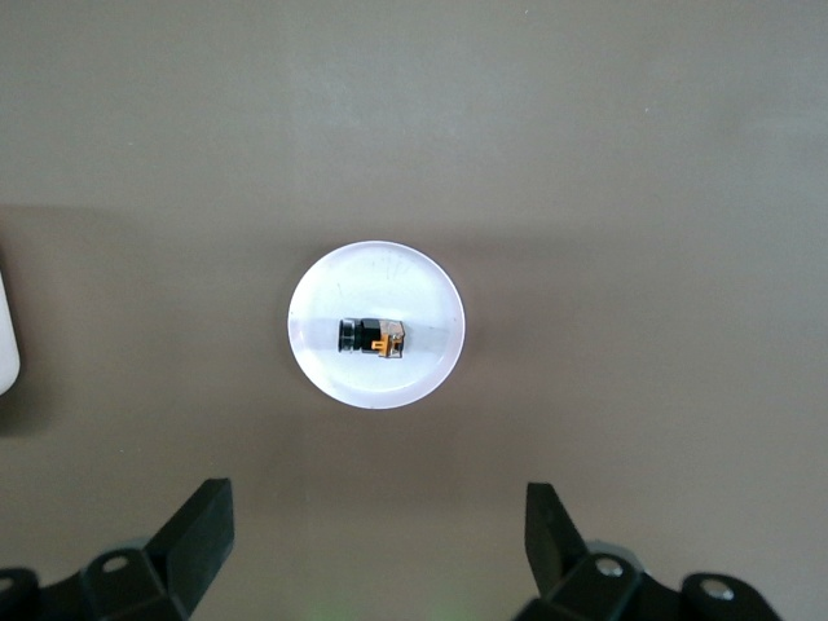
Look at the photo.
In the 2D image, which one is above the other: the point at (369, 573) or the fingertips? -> the fingertips
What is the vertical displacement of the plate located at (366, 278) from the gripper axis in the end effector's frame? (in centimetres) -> up by 5.3 cm
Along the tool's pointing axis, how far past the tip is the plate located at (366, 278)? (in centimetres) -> about 37.2 cm
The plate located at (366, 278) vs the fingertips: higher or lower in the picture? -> higher
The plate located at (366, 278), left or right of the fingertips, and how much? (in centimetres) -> left by 3.9 cm
